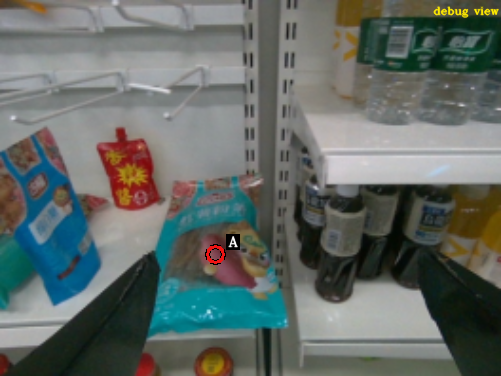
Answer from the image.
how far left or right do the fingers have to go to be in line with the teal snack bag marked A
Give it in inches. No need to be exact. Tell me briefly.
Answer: My estimate is 3in to the left.
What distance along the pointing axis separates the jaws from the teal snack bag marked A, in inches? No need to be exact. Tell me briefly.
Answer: Still 12in.
